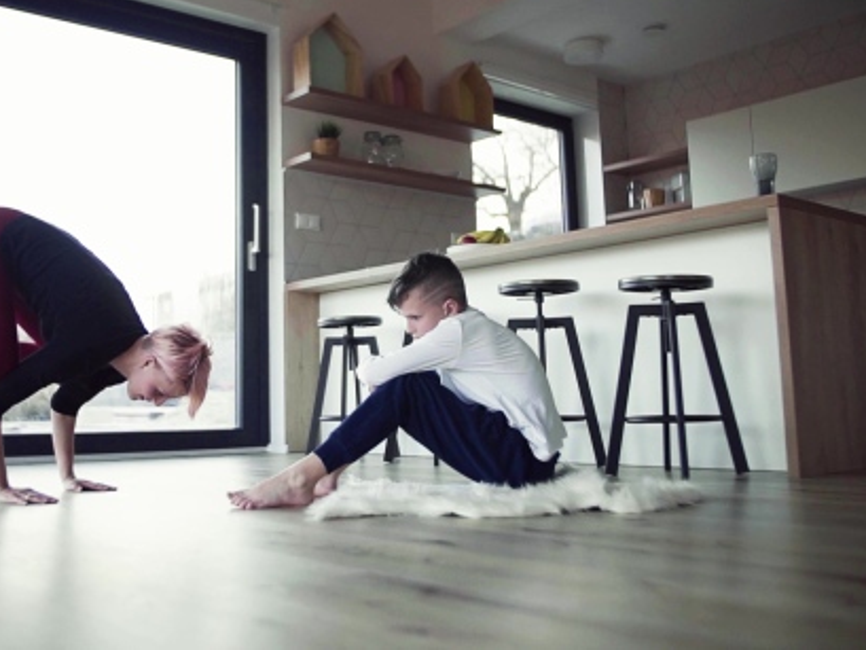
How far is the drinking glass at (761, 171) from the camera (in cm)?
309.2
